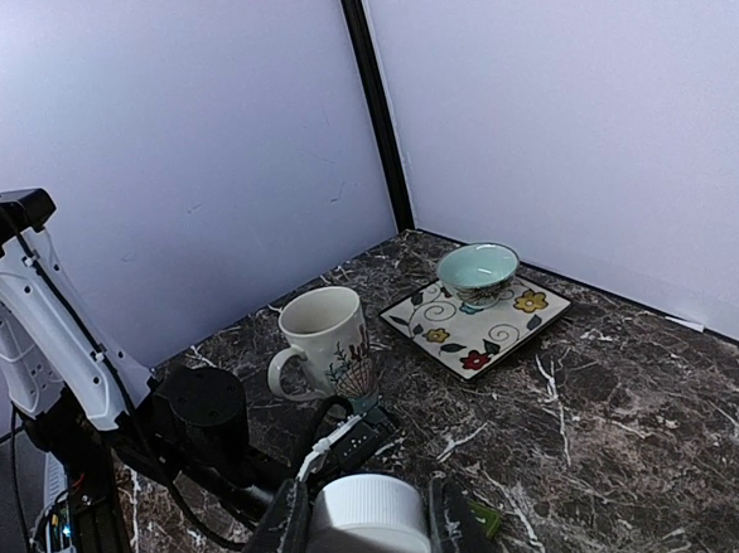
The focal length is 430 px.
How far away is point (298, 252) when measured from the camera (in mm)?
855

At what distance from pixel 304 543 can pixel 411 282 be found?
667 millimetres

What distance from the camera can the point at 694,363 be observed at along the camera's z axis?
41.5 centimetres

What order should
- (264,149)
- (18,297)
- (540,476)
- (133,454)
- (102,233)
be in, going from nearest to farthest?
(18,297) → (133,454) → (540,476) → (102,233) → (264,149)

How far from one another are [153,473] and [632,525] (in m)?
0.423

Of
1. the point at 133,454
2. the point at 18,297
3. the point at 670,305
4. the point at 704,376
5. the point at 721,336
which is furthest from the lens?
the point at 670,305

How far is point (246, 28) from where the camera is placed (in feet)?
2.178

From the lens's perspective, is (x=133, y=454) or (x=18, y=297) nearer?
(x=18, y=297)

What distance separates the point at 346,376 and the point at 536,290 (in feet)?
1.044

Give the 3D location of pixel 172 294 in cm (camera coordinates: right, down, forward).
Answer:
(-35.6, 3.1, 72.6)

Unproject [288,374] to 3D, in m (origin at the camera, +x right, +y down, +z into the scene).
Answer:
(-0.090, 0.108, 0.463)

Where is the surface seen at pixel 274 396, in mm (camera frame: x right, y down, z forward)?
(-129, 162, 560)

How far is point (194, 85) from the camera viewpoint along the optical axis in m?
0.647

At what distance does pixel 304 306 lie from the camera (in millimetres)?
496

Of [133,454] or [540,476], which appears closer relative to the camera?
[133,454]

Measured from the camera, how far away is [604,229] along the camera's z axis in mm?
566

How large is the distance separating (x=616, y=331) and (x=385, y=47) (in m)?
0.654

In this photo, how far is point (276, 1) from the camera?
678 mm

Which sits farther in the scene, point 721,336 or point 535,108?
point 535,108

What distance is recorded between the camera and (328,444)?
0.984 ft

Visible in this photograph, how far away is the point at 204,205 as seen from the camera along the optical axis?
0.720 metres

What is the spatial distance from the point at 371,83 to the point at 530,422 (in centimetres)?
69.7

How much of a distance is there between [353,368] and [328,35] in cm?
64.9
